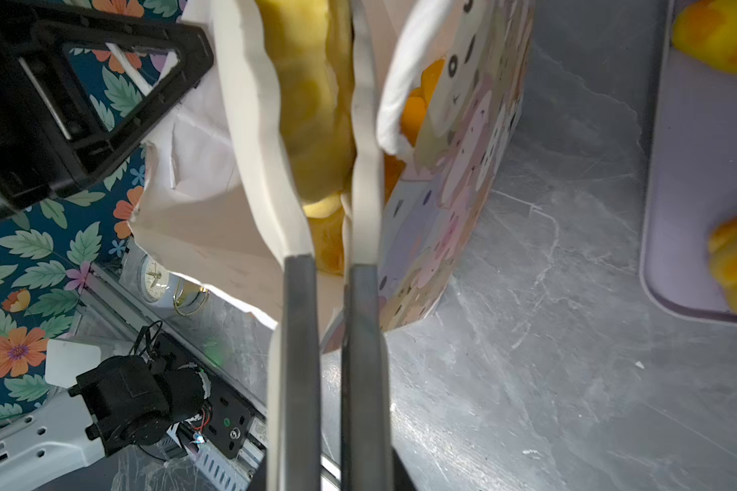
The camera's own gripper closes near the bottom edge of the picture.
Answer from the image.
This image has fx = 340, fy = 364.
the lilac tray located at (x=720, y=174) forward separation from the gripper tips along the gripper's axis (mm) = 206
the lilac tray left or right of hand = right
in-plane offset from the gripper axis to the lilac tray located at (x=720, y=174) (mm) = right 311 / up 29
